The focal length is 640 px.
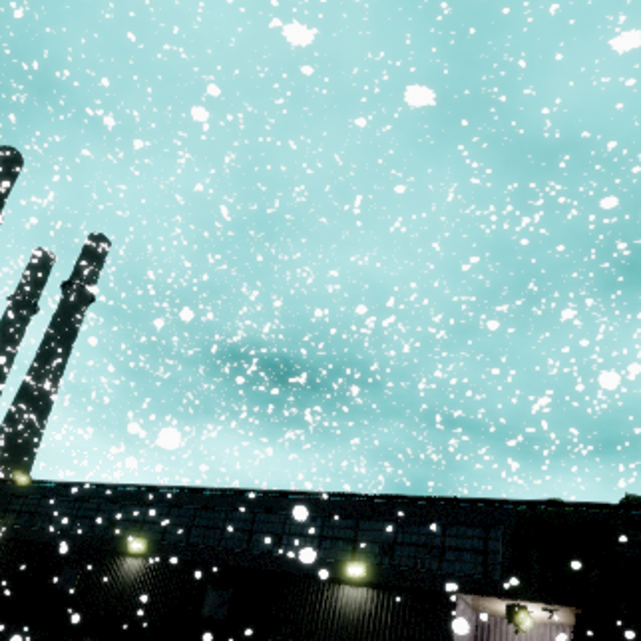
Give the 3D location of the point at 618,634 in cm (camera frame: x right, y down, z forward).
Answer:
(690, 757, 1525)

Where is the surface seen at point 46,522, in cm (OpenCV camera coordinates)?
(-1207, 903, 2561)

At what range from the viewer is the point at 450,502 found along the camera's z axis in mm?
18658

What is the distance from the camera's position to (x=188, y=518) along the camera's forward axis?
22.5 metres

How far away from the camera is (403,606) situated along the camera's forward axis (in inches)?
689

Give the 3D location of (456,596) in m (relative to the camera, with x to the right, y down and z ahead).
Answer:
(3.58, 7.61, 16.99)

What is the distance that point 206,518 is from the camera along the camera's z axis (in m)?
22.2

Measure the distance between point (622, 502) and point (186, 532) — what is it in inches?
550

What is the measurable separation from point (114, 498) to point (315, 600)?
10282mm

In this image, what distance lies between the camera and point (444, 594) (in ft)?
56.6

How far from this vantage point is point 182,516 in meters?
22.7

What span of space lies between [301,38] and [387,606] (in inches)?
695

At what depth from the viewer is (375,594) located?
59.1 ft

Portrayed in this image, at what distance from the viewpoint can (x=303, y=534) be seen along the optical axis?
66.4 ft

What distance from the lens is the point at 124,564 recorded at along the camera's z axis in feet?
73.3
